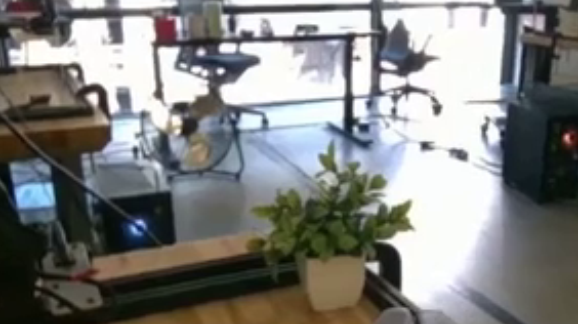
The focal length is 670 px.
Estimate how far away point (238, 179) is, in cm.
395.2
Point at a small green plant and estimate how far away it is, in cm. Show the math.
Location: (331, 224)
Edges: (286, 257), (382, 176)
Apparent size = √((382 − 286)² + (257 − 176)²) = 126 px
Physical size ≈ 14.1 cm
Depth = focal length × physical size ÷ apparent size = 670 × 14.1 ÷ 126 = 75.0 cm
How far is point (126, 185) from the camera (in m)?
2.382
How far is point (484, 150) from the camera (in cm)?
451.8
